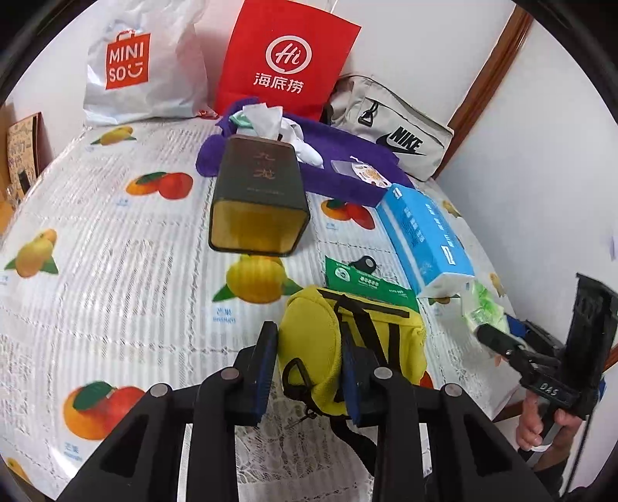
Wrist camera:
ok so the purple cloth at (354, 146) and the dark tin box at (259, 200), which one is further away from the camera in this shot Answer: purple cloth
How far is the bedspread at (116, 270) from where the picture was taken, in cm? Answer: 15.4
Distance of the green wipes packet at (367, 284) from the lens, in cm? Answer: 23.8
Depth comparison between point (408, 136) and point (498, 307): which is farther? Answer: point (408, 136)
